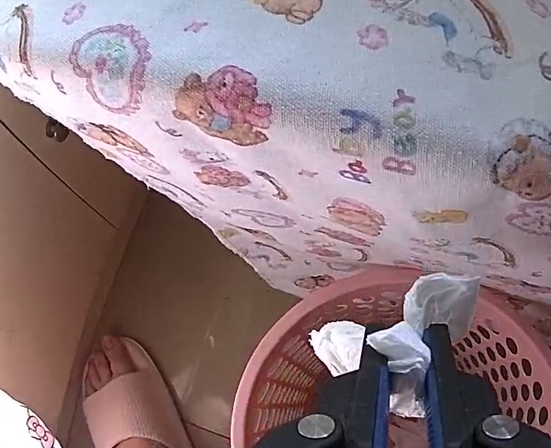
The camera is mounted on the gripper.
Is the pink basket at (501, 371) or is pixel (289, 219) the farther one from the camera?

pink basket at (501, 371)

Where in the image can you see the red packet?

red packet not visible

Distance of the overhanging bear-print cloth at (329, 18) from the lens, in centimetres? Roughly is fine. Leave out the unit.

13

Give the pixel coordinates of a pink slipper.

(126, 408)

